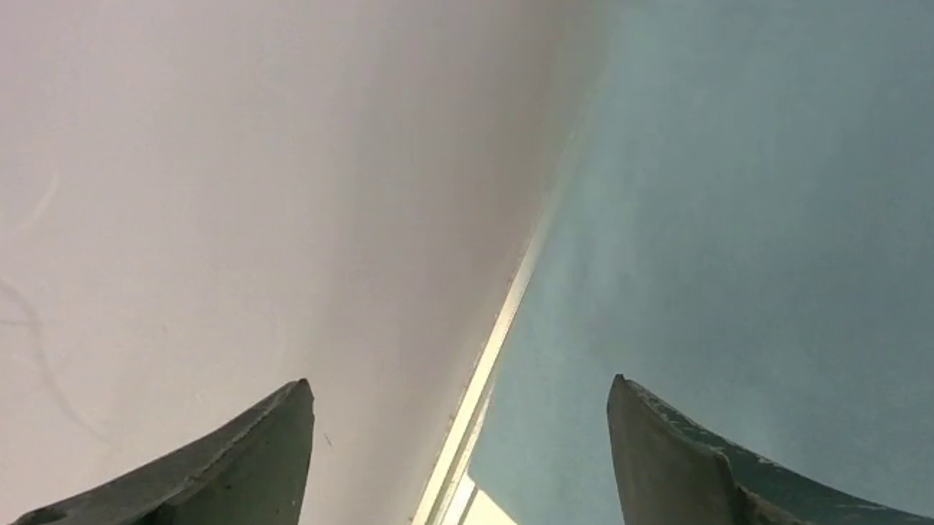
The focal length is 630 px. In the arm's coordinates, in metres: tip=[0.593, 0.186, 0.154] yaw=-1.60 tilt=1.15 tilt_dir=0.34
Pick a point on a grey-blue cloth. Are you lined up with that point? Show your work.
Grey-blue cloth: at (800, 230)
Going straight down, the gripper lands at: (648, 398)
Error right in the image ≈ 0.057 m
Error up in the image ≈ 0.055 m
Image right, in the arm's axes = (cos(yaw), sin(yaw)) = (cos(-1.60), sin(-1.60)) = (-0.029, -1.000)
Image up, in the arm's axes = (-sin(yaw), cos(yaw)) = (1.000, -0.029)
Move = error right × image right + error up × image up = 0.057 × (-0.029, -1.000) + 0.055 × (1.000, -0.029) = (0.053, -0.059) m
New position = tip + move = (0.593, 0.186) + (0.053, -0.059) = (0.646, 0.127) m
Distance to move = √(0.053² + (-0.059)²) = 0.079 m
Lined up (within 0.02 m)? 0.079 ≥ 0.02, so no
